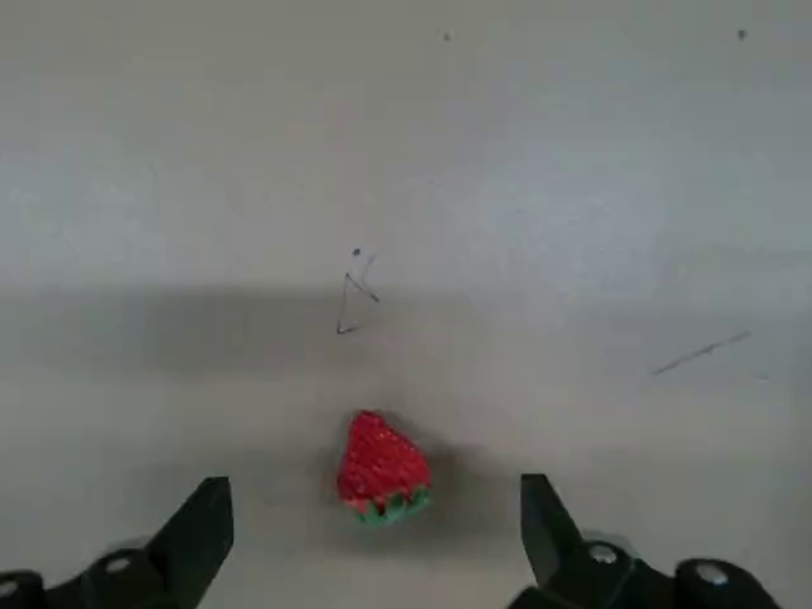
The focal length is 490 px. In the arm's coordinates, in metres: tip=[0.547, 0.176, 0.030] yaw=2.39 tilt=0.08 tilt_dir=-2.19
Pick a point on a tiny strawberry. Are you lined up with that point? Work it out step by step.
Tiny strawberry: at (381, 468)
Where the gripper would land: (381, 473)
Error right in the picture: about -0.001 m
Error up in the picture: about 0.001 m
Picture right, in the arm's axes = (cos(yaw), sin(yaw)) = (cos(2.39), sin(2.39)) = (-0.731, 0.683)
Picture up, in the arm's axes = (-sin(yaw), cos(yaw)) = (-0.683, -0.731)
Move = error right * picture right + error up * picture up = -0.001 * (-0.731, 0.683) + 0.001 * (-0.683, -0.731) = (0.000, -0.001) m
Target = tip + move = (0.547, 0.176) + (0.000, -0.001) = (0.547, 0.175) m
Length of the move = sqrt(0.000^2 + (-0.001)^2) = 0.001 m
Lined up (within 0.02 m)? 0.001 < 0.02, so yes
